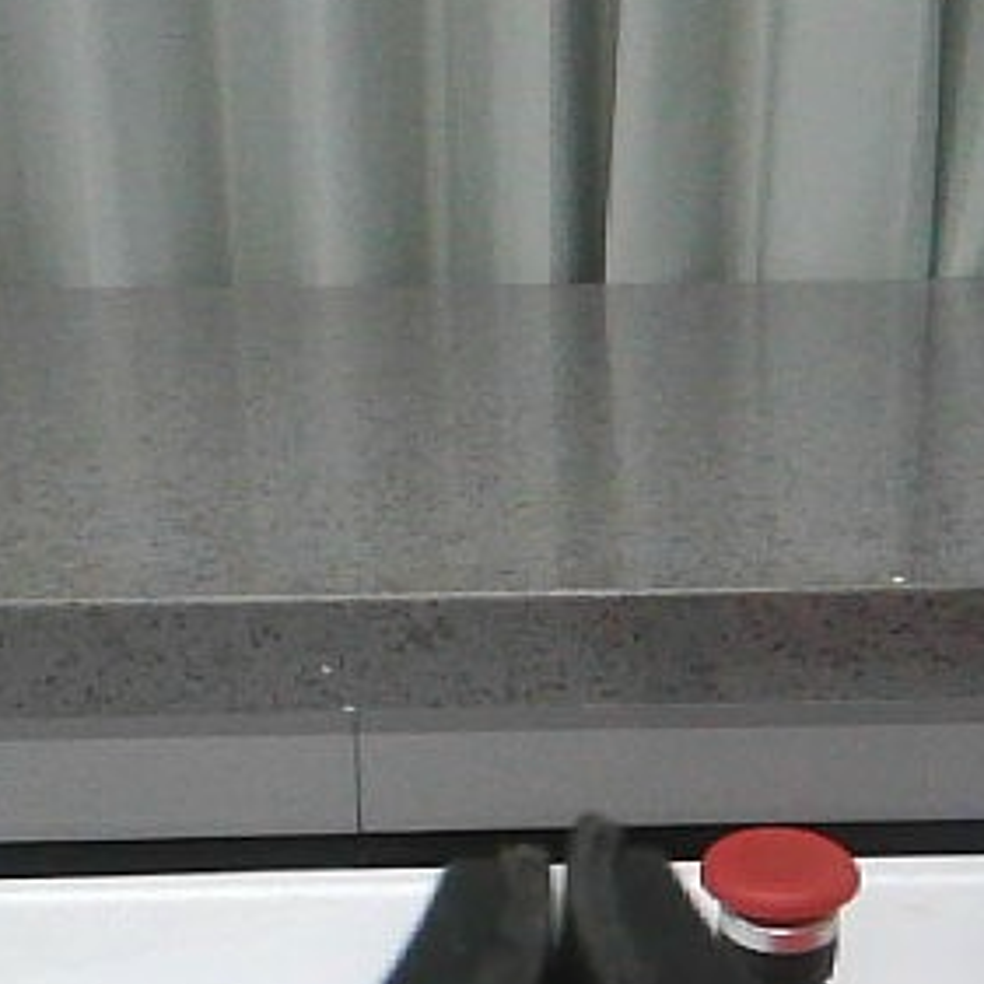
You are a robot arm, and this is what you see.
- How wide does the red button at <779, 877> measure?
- Probably around 3.6cm.
